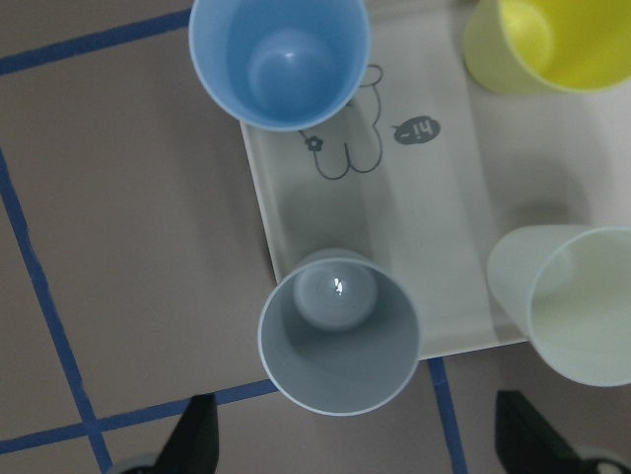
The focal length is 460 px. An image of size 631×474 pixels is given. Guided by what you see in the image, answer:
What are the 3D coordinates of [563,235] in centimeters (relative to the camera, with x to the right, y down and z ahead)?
(11.3, -0.2, 21.1)

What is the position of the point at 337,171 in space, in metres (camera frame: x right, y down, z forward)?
(0.012, -0.042, 0.282)

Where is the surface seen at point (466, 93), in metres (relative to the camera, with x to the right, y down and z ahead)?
(0.089, -0.087, 0.274)

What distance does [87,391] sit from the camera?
30.6cm

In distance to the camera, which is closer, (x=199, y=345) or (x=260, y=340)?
(x=260, y=340)

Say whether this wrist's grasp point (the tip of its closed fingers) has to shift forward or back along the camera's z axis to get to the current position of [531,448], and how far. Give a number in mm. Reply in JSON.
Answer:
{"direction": "back", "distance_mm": 40}

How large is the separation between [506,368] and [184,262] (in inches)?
8.73

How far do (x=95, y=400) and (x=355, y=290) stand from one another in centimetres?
19.0

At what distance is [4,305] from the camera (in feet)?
0.973

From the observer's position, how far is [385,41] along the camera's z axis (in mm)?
268

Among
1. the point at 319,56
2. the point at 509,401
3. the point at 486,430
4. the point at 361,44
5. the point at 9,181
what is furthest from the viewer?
the point at 486,430

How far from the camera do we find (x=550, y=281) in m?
0.272

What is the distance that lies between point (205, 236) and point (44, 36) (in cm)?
15.1

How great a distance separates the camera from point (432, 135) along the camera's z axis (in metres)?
0.279

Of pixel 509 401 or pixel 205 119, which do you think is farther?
pixel 205 119

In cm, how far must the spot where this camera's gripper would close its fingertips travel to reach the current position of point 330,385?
8.0

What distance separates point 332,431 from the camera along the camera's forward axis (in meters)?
0.311

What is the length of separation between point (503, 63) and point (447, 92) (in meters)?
0.069

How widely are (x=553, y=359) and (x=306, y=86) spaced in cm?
19.5

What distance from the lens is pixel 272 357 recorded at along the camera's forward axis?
0.741 ft

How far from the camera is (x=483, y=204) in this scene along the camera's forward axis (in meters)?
0.285

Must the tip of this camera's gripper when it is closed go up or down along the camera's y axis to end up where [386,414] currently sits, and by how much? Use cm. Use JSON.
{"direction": "down", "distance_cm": 6.1}

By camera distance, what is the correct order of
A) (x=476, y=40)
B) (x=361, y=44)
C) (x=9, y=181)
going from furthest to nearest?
(x=9, y=181) → (x=476, y=40) → (x=361, y=44)

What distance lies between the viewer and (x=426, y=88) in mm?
274

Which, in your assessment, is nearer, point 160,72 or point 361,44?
point 361,44

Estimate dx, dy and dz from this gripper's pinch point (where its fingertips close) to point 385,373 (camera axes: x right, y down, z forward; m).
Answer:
(0.021, 0.010, 0.070)

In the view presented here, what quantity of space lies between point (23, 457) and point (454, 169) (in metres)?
0.348
